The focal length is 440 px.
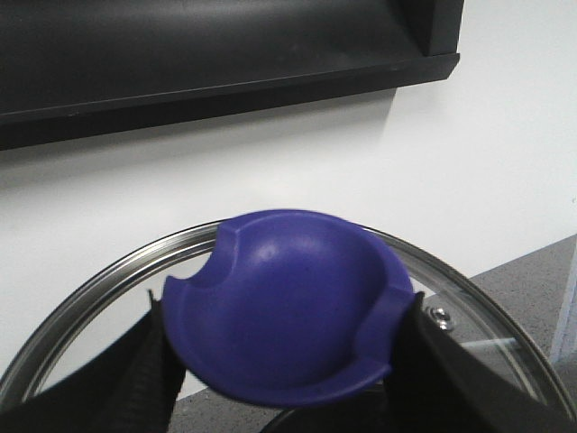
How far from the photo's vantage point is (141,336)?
0.098 m

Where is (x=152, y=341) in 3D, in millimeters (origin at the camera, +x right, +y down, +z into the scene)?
(-30, 31, 97)

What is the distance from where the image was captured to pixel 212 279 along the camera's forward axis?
113mm

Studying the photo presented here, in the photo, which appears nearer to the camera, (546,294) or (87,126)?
(87,126)

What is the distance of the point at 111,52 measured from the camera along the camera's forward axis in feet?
0.952

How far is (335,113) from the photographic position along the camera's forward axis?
447 millimetres

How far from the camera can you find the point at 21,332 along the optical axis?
14.53 inches

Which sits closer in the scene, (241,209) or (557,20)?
(241,209)

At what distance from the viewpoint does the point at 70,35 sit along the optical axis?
0.927 ft

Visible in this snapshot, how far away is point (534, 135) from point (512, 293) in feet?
0.694

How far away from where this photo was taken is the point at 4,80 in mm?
262

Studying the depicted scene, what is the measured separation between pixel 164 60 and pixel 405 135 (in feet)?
0.951

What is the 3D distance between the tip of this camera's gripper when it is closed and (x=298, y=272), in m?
0.014

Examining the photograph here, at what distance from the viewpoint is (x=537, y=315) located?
21.82 inches

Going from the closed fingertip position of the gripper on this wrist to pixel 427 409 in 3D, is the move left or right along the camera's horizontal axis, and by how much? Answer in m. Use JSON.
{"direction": "right", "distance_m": 0.031}

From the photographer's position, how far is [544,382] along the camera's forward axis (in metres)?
0.077

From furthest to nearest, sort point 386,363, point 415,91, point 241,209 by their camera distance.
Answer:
point 415,91, point 241,209, point 386,363

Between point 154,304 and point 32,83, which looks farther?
point 32,83

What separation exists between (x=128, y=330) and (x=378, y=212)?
0.445 m

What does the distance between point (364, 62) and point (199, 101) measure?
0.147m

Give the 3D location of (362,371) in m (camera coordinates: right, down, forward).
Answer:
(0.015, 0.035, 0.091)

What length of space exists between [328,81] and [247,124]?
9.2 cm

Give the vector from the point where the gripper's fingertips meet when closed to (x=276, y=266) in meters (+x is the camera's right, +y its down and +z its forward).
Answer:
(-0.003, -0.014, 0.006)

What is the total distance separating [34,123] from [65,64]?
0.043m

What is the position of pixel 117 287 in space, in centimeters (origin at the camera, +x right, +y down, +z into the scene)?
(-6.4, 3.3, 16.6)

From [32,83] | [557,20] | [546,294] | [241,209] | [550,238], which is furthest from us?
[550,238]

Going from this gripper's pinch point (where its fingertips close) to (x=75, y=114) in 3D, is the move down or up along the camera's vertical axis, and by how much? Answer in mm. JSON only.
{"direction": "up", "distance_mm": 84}
